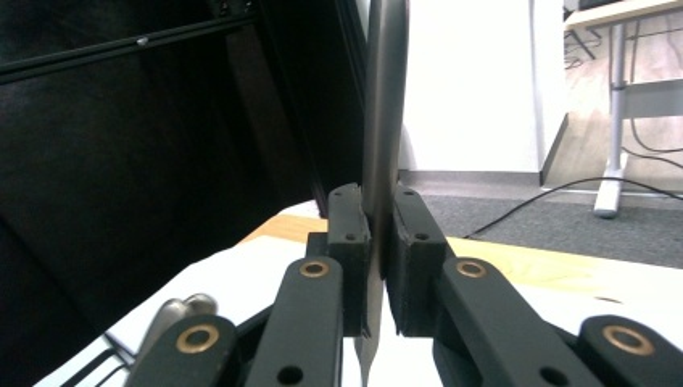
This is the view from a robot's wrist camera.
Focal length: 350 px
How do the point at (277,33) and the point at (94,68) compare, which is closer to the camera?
point at (94,68)
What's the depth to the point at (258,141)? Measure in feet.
5.0
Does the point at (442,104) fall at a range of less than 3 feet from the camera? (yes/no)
no
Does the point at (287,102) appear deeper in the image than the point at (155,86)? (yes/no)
yes
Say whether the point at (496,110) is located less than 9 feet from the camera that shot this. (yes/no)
yes
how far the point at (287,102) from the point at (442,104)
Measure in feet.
2.5
